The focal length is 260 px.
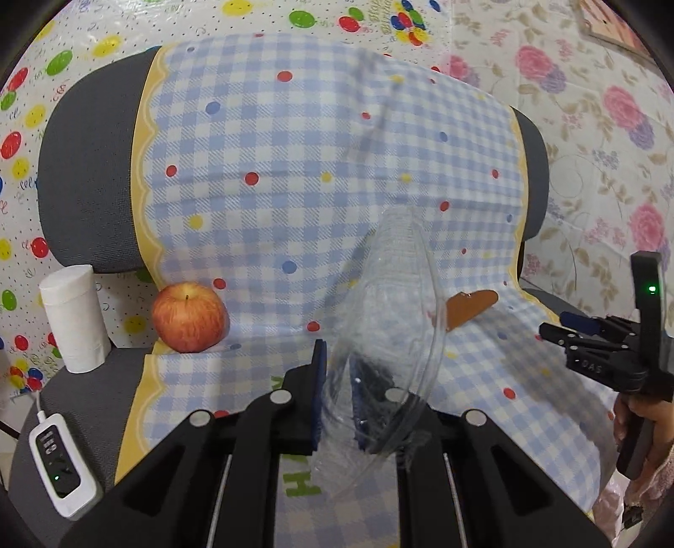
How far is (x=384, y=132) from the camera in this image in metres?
0.256

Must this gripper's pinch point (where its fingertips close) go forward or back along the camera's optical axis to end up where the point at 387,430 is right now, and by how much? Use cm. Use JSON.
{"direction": "back", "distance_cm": 5.8}

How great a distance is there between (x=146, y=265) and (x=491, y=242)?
19.42 inches

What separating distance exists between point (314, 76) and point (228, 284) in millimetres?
245

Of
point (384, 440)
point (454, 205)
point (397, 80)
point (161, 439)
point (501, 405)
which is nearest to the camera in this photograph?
point (384, 440)

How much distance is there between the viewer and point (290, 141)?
0.215 meters

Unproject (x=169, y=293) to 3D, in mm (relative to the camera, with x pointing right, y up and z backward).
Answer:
(-170, -9, -227)

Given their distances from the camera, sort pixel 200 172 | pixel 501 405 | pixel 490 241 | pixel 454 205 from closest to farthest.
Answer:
pixel 501 405
pixel 200 172
pixel 454 205
pixel 490 241

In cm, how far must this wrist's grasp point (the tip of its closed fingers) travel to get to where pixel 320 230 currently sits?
16.1

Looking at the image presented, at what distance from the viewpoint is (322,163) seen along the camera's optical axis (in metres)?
0.231

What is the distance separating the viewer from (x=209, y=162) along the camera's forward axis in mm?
204

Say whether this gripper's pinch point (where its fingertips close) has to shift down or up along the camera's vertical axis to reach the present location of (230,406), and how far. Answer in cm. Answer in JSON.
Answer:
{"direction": "down", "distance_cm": 6.7}

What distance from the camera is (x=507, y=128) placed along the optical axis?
317 millimetres

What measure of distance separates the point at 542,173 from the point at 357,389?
1.792 feet

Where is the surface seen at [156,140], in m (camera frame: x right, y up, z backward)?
(-0.176, 0.142, -0.180)

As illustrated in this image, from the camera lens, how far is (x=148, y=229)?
208 mm

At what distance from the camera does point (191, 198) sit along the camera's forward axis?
21.1 cm

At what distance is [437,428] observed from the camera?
65mm

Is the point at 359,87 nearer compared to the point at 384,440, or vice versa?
the point at 384,440

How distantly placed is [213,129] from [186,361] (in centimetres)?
22.9

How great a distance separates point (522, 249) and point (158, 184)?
59.3 centimetres

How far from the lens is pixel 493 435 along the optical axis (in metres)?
0.057

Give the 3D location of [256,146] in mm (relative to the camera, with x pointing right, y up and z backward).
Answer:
(-75, 130, -210)

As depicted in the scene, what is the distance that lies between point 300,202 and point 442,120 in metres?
0.233

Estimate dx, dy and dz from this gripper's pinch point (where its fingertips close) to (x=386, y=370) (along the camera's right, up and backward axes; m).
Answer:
(0.018, 0.004, 0.042)

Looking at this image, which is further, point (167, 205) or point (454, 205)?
point (454, 205)

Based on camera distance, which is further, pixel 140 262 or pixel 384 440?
pixel 140 262
